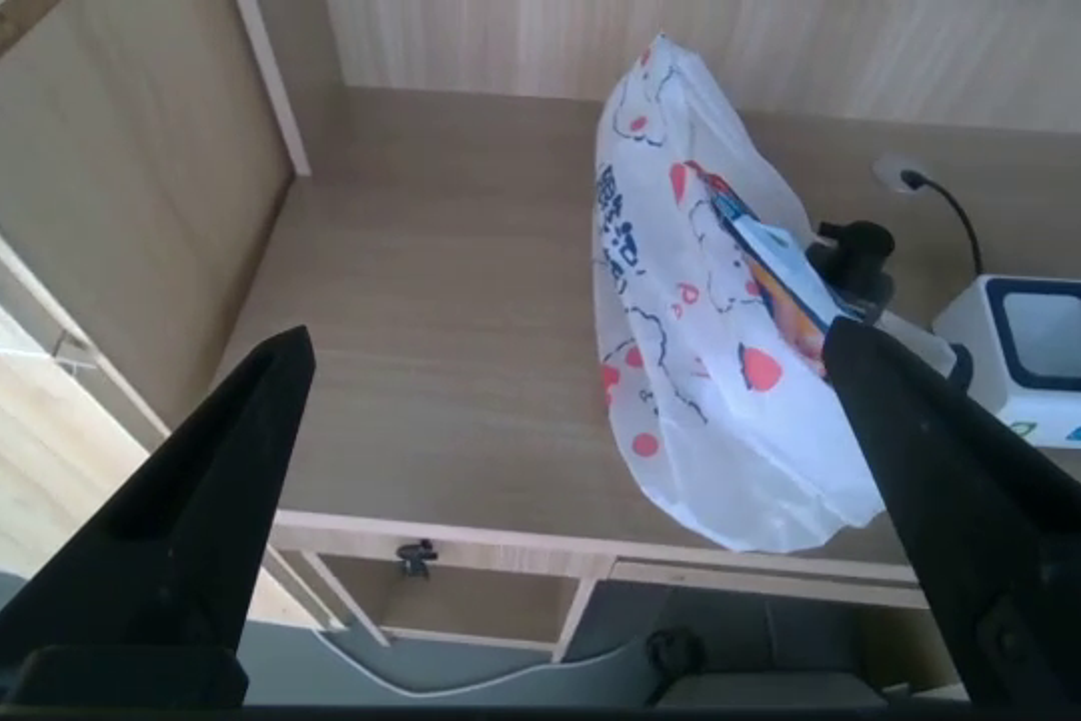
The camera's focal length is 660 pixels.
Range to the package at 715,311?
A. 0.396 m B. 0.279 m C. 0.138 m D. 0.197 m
A

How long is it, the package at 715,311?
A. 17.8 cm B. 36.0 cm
B

